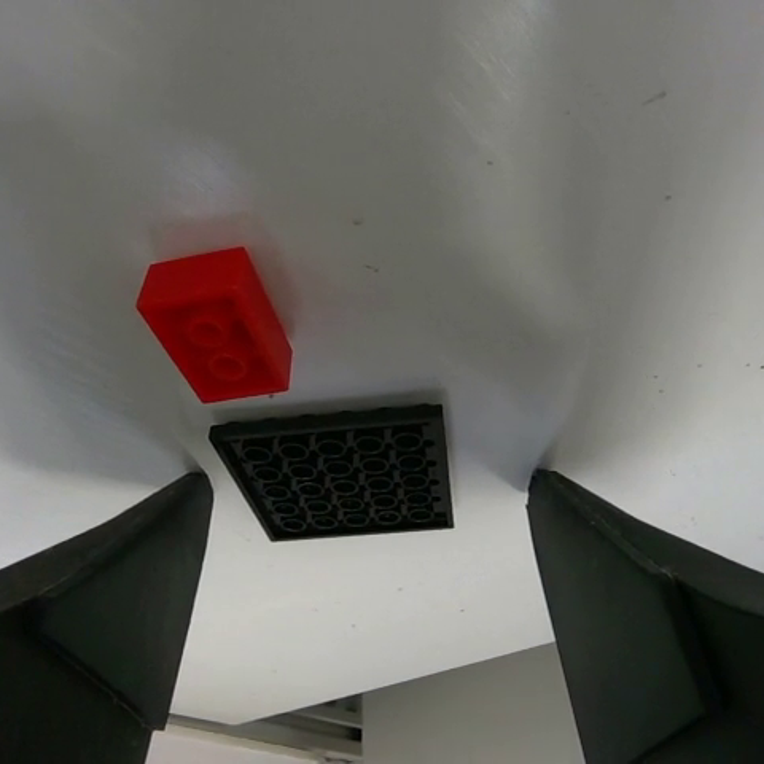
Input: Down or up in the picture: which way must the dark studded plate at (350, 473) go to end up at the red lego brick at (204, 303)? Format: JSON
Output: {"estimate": "up"}
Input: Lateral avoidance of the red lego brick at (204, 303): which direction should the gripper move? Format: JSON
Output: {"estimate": "right"}
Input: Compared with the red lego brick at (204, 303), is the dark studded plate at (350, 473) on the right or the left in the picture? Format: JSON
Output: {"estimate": "right"}
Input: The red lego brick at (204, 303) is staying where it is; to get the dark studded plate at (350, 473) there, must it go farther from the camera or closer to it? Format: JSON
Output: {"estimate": "closer"}
